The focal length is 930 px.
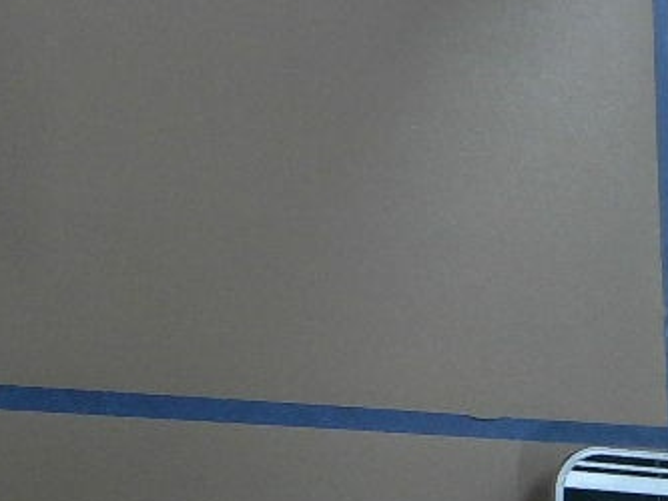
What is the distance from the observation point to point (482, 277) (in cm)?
43.1

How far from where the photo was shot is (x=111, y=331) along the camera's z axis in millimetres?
398

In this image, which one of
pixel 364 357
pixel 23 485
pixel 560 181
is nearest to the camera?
pixel 23 485

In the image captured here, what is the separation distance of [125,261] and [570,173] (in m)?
0.213

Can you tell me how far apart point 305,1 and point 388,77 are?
53mm

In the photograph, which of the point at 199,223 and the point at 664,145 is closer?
the point at 199,223

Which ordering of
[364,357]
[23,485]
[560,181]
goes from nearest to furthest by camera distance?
[23,485]
[364,357]
[560,181]

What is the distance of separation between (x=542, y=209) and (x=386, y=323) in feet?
0.314

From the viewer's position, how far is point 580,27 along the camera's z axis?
467 mm

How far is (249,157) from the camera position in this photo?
42.4 cm

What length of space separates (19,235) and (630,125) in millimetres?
293

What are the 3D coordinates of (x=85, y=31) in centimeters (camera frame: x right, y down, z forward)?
(-11.2, -9.9, 42.4)

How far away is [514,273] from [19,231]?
0.221m

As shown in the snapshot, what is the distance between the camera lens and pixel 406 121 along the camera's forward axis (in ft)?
1.446

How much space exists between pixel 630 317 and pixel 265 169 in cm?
18.5

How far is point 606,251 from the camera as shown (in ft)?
1.456

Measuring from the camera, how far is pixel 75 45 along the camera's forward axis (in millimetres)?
422

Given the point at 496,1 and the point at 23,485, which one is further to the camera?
the point at 496,1

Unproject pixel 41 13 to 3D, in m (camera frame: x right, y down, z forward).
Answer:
(-0.131, -0.107, 0.422)

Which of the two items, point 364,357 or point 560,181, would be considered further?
point 560,181

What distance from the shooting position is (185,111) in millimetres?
424

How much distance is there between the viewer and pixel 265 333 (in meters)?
0.409

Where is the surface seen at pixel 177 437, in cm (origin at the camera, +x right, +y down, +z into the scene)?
(-6.5, 7.8, 39.3)
